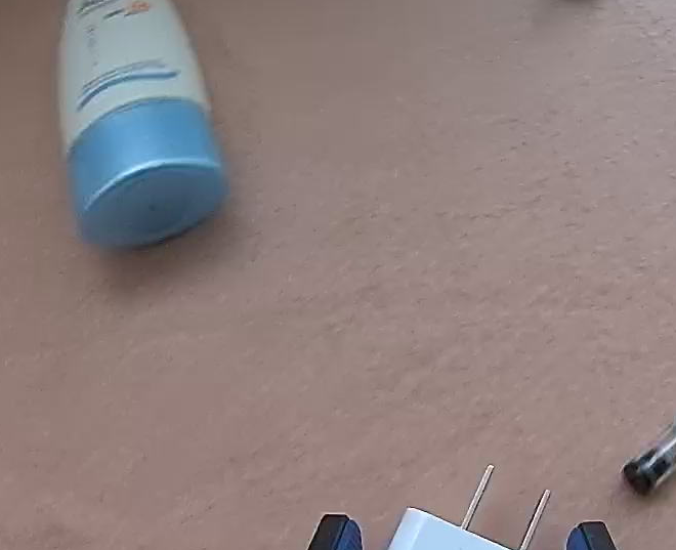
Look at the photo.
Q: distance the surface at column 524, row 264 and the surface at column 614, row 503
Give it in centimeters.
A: 6.5 cm
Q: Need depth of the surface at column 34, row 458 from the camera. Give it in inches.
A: 5.5 in
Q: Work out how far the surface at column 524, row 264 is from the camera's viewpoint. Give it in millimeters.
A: 156 mm
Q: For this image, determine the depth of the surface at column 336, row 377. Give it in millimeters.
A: 143 mm
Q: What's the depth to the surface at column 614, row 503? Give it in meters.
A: 0.121 m
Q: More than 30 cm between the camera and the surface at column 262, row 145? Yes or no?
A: No
